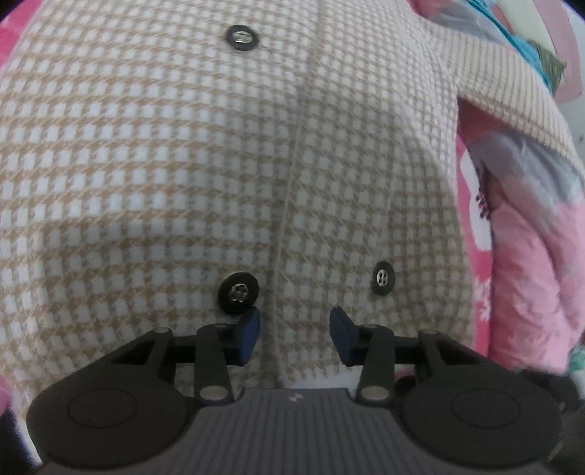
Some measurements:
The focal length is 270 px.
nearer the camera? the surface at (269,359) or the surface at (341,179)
surface at (269,359)
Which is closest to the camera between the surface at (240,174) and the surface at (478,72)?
surface at (240,174)
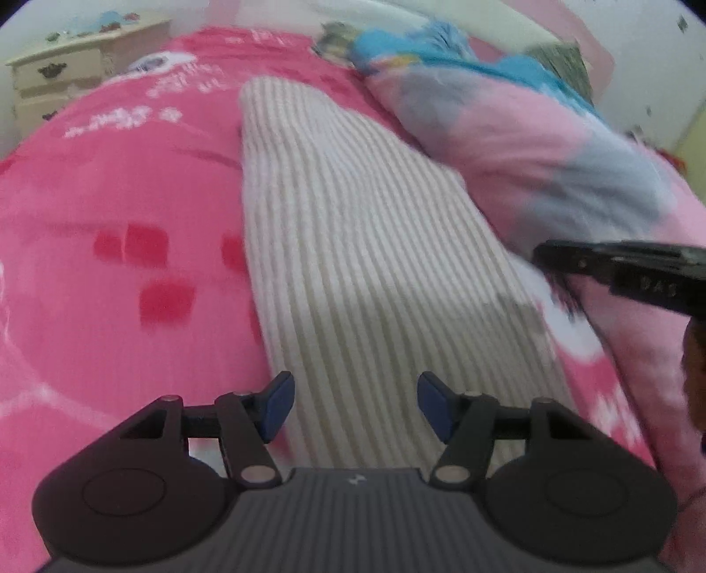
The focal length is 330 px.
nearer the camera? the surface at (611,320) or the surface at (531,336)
surface at (531,336)
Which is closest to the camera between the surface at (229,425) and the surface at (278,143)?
surface at (229,425)
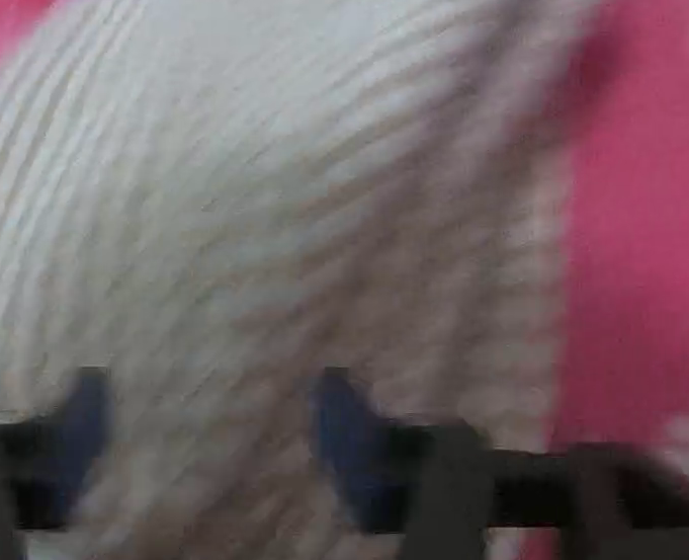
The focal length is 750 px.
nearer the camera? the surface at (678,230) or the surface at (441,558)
surface at (441,558)
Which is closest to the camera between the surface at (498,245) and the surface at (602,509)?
surface at (602,509)
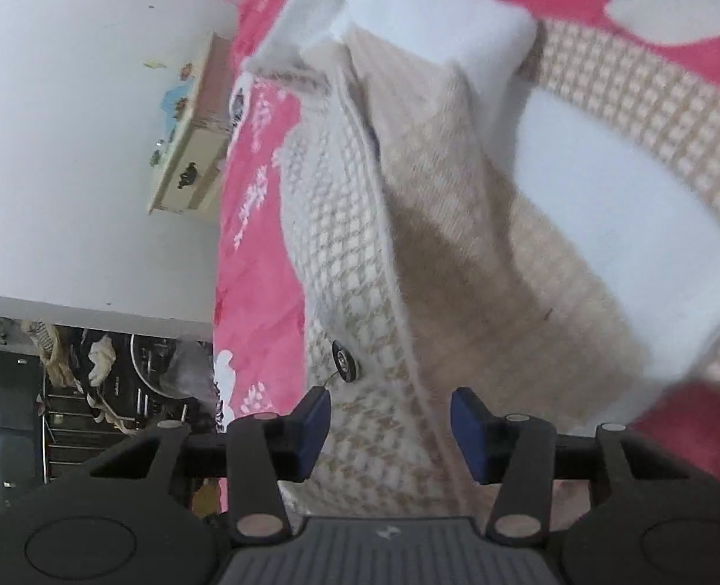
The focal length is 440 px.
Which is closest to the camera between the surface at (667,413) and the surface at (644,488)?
surface at (644,488)
